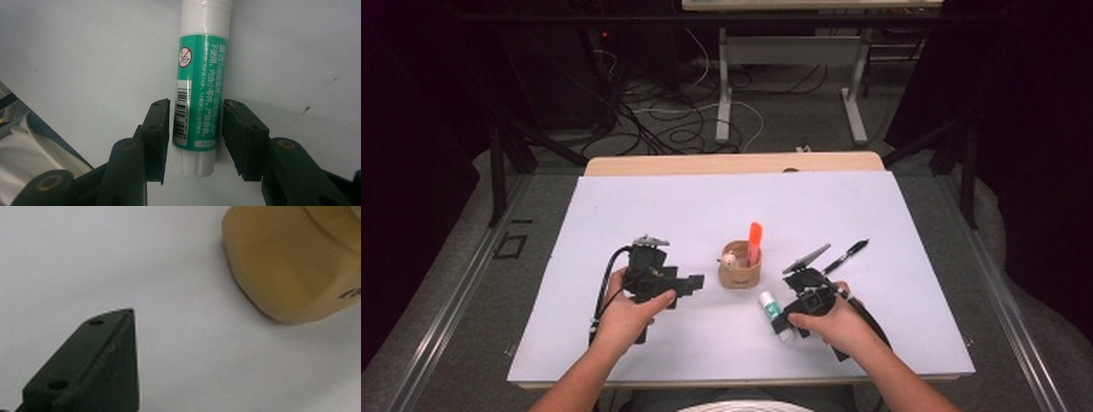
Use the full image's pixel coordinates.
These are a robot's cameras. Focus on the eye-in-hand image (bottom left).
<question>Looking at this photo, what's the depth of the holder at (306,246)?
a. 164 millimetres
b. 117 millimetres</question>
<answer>a</answer>
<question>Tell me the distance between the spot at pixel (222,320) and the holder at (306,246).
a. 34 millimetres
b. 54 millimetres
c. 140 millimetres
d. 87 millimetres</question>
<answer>b</answer>
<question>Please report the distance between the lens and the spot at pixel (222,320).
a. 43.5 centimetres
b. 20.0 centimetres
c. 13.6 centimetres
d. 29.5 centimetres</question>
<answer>b</answer>
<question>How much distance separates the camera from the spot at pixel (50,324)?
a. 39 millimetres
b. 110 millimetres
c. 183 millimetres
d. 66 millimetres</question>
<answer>c</answer>
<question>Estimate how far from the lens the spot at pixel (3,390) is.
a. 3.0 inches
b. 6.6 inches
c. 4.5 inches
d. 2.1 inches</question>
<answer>b</answer>
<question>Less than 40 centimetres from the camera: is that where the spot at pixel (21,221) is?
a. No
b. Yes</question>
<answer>b</answer>
